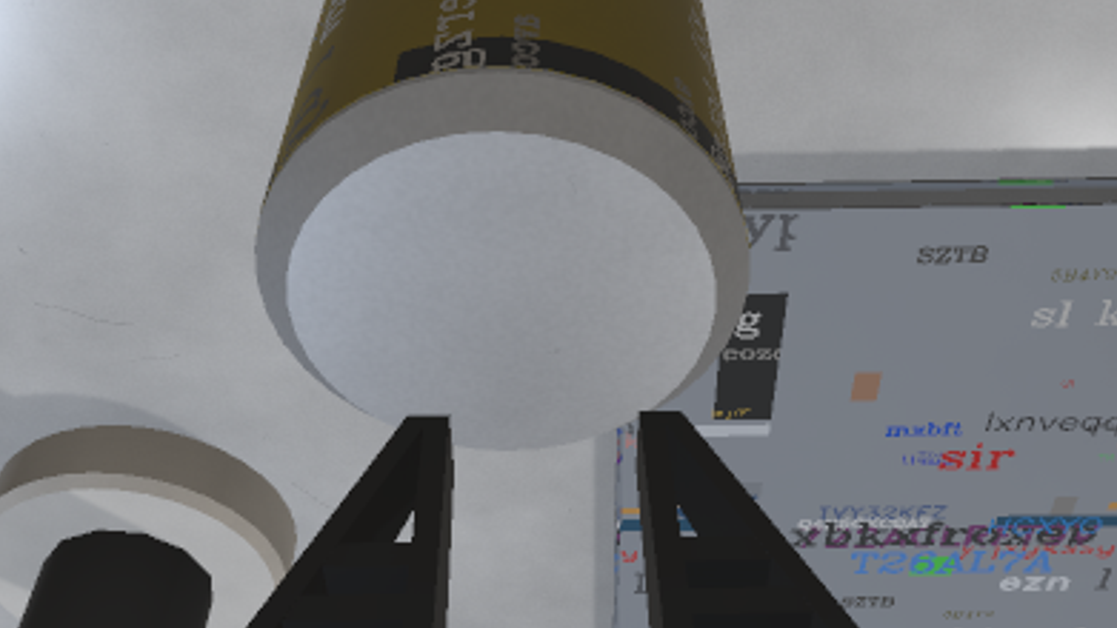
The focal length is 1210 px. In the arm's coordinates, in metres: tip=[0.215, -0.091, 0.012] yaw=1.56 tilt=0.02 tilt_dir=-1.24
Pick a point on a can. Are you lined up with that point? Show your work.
Can: at (509, 104)
Spot straight below the gripper: (546, 243)
Gap right in the image ≈ -0.003 m
Gap up in the image ≈ 0.016 m
Image right, in the arm's axes = (cos(yaw), sin(yaw)) = (cos(1.56), sin(1.56)) = (0.011, 1.000)
Image up, in the arm's axes = (-sin(yaw), cos(yaw)) = (-1.000, 0.011)
Move = gap right · image right + gap up · image up = -0.003 · (0.011, 1.000) + 0.016 · (-1.000, 0.011) = (-0.016, -0.003) m
Goal = tip + move = (0.215, -0.091) + (-0.016, -0.003) = (0.199, -0.094) m
Length of the move = √((-0.016)² + (-0.003)²) = 0.016 m
Lined up (within 0.02 m)? 0.016 < 0.02, so yes
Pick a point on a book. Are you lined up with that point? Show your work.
Book: at (1001, 421)
Spot straight below the gripper: (546, 243)
Gap right in the image ≈ 0.118 m
Gap up in the image ≈ -0.163 m
Image right, in the arm's axes = (cos(yaw), sin(yaw)) = (cos(1.56), sin(1.56)) = (0.011, 1.000)
Image up, in the arm's axes = (-sin(yaw), cos(yaw)) = (-1.000, 0.011)
Move = gap right · image right + gap up · image up = 0.118 · (0.011, 1.000) + (-0.163) · (-1.000, 0.011) = (0.164, 0.116) m
Goal = tip + move = (0.215, -0.091) + (0.164, 0.116) = (0.379, 0.025) m
Length of the move = √(0.164² + 0.116²) = 0.201 m
Lined up (within 0.02 m)? 0.201 ≥ 0.02, so no
